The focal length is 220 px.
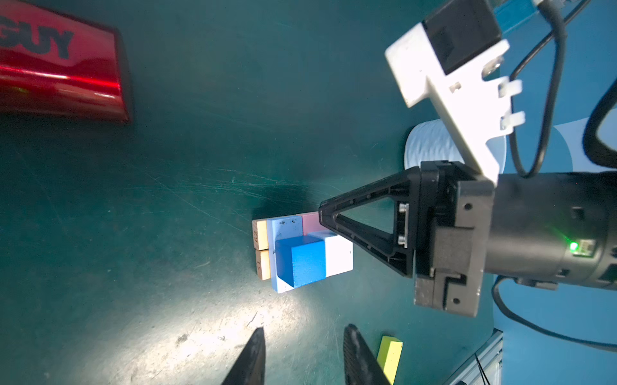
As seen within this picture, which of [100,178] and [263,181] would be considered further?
[263,181]

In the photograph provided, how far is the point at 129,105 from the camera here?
0.133 meters

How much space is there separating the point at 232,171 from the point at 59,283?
12.9 centimetres

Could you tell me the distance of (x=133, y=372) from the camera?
0.519ft

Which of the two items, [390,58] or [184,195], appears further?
[184,195]

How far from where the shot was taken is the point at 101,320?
147 mm

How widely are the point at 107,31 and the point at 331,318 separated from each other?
281 millimetres

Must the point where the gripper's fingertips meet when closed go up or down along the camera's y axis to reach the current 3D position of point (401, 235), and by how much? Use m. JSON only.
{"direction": "up", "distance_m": 0.036}

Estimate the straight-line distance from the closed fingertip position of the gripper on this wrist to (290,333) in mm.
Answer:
150

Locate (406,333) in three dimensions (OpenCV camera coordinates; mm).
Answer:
(160, 176, 337)

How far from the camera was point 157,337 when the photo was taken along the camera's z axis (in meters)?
0.165

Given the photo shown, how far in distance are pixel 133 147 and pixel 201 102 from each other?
0.187 feet

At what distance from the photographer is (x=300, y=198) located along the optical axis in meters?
0.224

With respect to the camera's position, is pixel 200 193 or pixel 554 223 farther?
pixel 200 193

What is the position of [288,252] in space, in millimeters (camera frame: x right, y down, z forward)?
(-12, 29, 162)

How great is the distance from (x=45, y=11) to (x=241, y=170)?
122 mm

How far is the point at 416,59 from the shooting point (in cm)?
10.5

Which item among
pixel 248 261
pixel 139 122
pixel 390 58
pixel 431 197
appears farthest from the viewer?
pixel 248 261

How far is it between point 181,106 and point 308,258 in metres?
0.145

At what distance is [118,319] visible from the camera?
0.152 metres

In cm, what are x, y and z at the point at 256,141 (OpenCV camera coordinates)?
(-4.3, -6.0, 19.6)

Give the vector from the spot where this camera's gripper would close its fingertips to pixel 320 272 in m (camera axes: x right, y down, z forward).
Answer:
(0.014, -0.007, 0.076)

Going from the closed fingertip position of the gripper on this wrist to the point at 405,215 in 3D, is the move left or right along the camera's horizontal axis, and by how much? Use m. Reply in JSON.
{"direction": "right", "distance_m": 0.067}

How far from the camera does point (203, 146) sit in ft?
0.570

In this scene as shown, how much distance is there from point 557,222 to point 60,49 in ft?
0.835

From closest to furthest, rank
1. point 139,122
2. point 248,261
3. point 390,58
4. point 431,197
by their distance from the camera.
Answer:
1. point 390,58
2. point 431,197
3. point 139,122
4. point 248,261

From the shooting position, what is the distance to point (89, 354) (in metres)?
0.145
